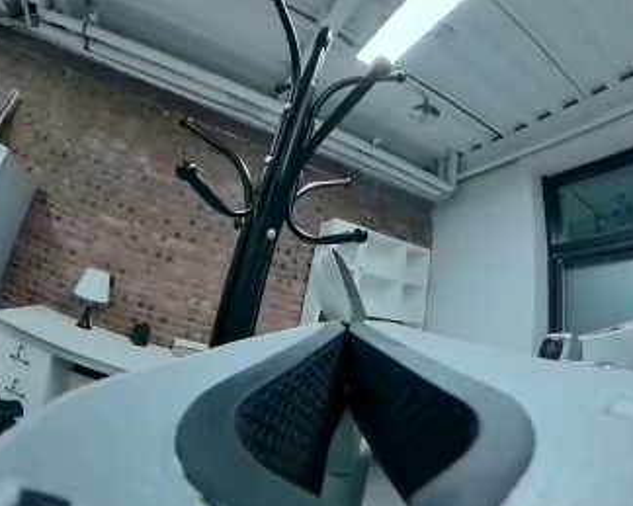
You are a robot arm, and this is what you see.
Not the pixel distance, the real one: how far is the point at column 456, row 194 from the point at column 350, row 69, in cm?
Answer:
approximately 163.8 cm
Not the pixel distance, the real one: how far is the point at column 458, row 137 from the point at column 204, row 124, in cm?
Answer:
approximately 220.1 cm
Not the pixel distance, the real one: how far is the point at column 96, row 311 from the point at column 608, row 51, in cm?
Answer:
approximately 371.1 cm
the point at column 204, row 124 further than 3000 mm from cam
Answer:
no
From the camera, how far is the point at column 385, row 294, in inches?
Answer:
approximately 92.8 in
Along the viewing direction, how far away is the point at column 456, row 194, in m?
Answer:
approximately 2.700 m
